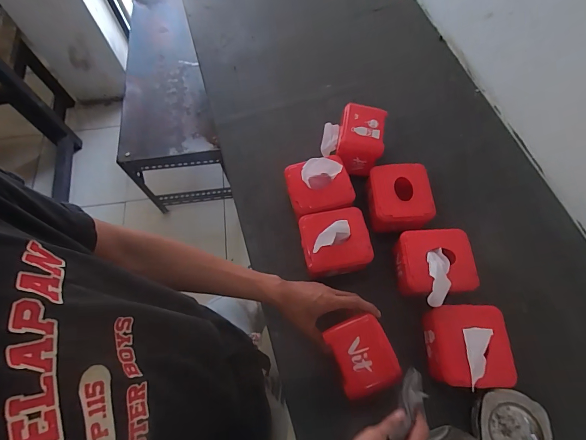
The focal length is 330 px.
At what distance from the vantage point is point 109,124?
5.672 ft

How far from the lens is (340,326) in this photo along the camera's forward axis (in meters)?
0.538

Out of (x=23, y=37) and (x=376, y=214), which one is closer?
(x=376, y=214)

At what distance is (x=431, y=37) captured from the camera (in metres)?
0.944

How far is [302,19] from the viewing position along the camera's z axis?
114.3 centimetres

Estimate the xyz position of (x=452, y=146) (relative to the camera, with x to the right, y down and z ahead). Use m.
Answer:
(0.388, -0.179, 0.808)

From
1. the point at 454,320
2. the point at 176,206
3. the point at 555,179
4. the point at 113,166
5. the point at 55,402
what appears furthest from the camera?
the point at 113,166

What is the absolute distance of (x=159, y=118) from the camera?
1317mm

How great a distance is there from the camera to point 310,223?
640mm

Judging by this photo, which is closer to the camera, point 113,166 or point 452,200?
point 452,200

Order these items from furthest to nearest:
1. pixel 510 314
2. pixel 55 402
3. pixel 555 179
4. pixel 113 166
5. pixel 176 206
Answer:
1. pixel 113 166
2. pixel 176 206
3. pixel 555 179
4. pixel 510 314
5. pixel 55 402

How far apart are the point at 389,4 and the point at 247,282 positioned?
0.959 metres

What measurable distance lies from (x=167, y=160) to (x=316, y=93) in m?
0.655

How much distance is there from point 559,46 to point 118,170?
1874 mm

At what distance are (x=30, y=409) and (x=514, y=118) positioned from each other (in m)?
1.097

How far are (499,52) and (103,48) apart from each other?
162.2 cm

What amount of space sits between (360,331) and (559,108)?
2.550 feet

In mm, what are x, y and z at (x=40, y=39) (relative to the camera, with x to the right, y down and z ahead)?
(-1217, -870, 1581)

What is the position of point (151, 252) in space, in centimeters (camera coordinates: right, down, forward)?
(-19.3, 4.4, 45.1)

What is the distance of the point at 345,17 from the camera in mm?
1064

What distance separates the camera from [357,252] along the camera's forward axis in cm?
62.0

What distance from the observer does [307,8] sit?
112.9 cm

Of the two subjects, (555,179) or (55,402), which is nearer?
(55,402)
